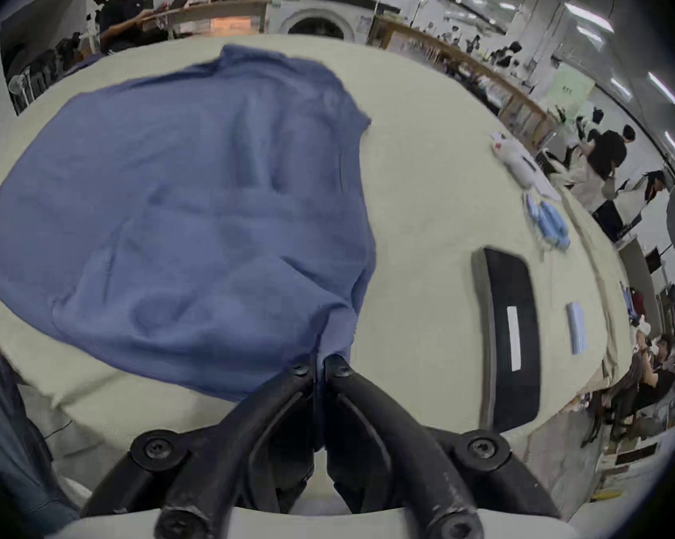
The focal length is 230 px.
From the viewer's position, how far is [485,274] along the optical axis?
17.1 cm

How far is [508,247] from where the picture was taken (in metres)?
0.212

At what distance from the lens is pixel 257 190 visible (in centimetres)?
14.6

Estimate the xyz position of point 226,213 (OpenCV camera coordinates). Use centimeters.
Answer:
(-7.3, -3.7, 13.5)

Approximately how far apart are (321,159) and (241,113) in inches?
4.26

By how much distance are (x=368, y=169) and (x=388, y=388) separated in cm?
18.7

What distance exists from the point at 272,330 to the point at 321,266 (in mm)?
46

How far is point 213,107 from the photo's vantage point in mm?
182

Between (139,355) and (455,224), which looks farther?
(455,224)

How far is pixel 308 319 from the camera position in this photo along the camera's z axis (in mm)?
118

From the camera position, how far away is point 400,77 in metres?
0.428

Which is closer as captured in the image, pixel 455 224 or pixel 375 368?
pixel 375 368

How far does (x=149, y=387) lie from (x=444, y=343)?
0.649ft

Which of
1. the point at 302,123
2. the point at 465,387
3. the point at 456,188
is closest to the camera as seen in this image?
the point at 465,387

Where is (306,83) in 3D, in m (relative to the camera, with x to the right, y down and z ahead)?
(-0.038, -0.255, 0.243)

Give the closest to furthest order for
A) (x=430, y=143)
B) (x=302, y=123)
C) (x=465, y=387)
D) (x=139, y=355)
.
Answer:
(x=139, y=355) < (x=465, y=387) < (x=302, y=123) < (x=430, y=143)

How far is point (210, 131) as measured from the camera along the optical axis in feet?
0.547

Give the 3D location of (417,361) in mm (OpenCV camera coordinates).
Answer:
(54, 61, 140)

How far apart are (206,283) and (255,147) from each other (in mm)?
119

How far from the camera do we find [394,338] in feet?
0.466

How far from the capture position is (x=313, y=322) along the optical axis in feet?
0.387

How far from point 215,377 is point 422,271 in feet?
0.508
